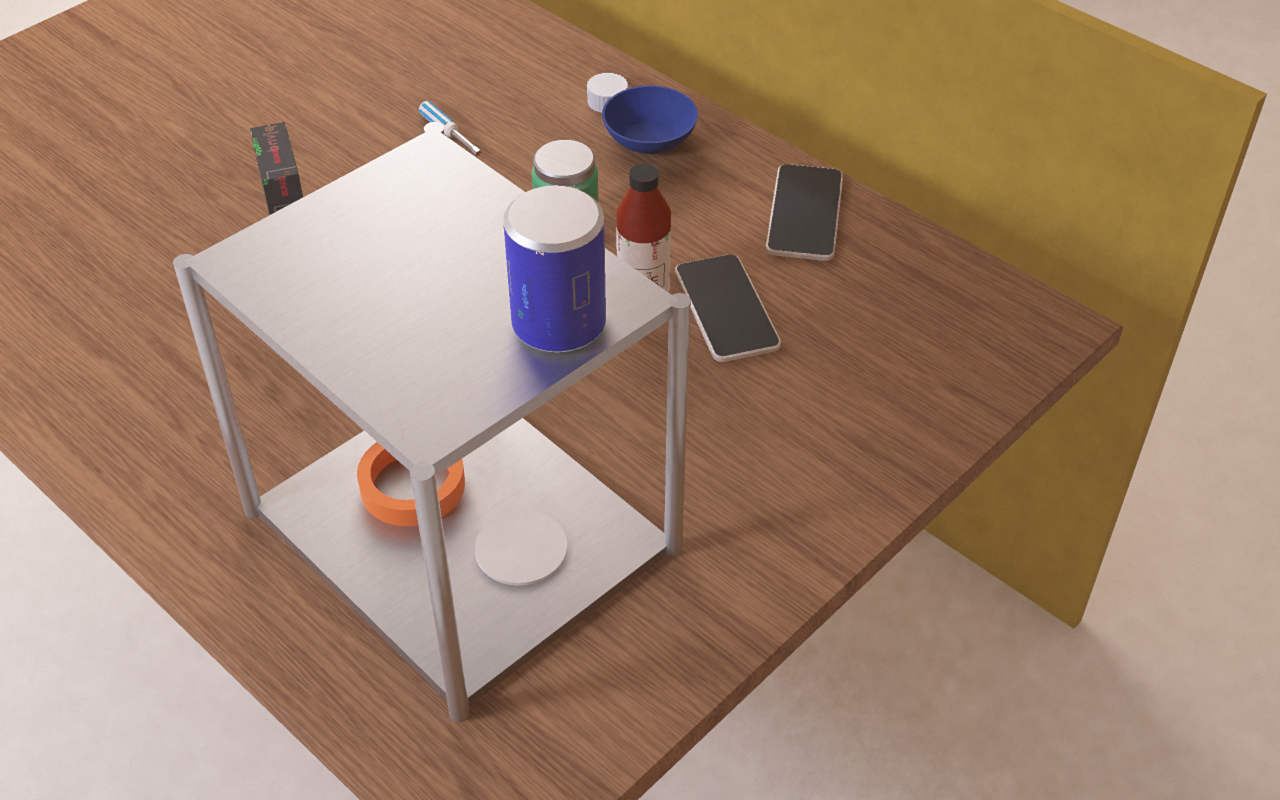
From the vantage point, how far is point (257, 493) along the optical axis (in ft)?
4.866

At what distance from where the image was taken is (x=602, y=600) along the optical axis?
1.426m

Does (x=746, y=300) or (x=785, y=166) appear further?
(x=785, y=166)

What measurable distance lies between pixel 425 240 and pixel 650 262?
15.61 inches

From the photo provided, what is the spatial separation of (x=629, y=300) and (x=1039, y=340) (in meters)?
0.610

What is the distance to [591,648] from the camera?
1.397 m

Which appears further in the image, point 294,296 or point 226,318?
point 226,318

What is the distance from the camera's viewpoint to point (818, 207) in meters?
1.807

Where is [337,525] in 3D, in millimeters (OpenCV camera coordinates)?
(-286, 119, 1476)

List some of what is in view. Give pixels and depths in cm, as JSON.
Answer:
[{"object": "bottle", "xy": [645, 226], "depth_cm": 160.5}, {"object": "cap", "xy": [604, 89], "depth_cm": 193.8}]

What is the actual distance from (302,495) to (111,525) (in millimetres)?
183

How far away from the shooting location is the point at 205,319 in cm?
131.2

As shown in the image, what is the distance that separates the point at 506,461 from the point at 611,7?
0.952 metres

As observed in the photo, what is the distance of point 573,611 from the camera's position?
140.8 centimetres

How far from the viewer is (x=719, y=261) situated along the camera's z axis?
174.3 centimetres

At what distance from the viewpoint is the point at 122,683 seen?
2.199 meters

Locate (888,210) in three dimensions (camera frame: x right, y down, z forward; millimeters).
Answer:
(289, -221, 1817)

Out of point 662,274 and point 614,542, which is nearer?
point 614,542
